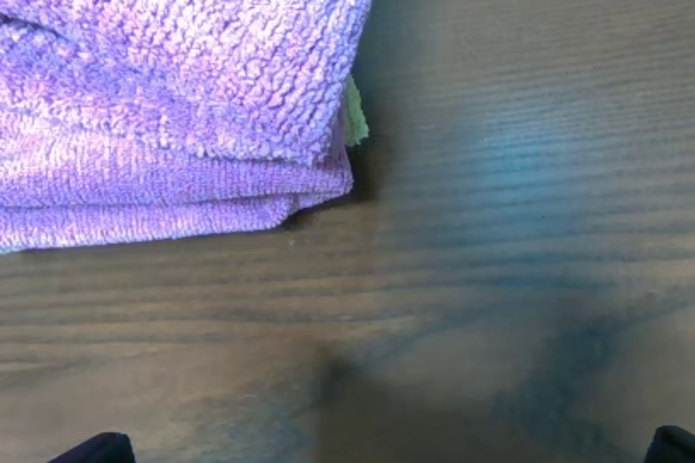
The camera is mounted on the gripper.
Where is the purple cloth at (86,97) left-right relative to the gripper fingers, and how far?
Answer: left by 3.0in
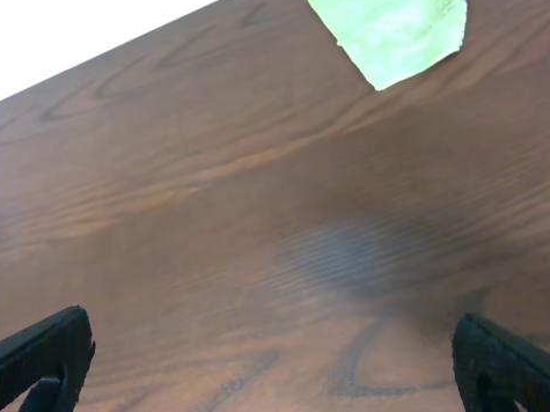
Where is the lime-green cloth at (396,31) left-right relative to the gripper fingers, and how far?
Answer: right by 5.4in
